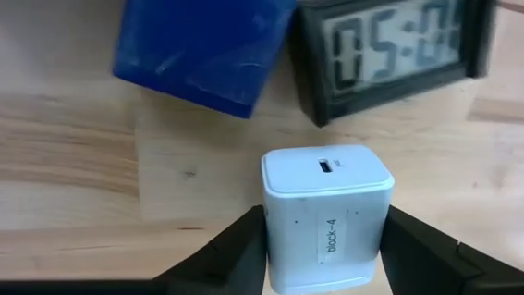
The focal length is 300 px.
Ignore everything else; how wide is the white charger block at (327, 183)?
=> 3.5 centimeters
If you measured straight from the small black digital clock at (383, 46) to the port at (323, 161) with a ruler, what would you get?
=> 3.7 centimeters
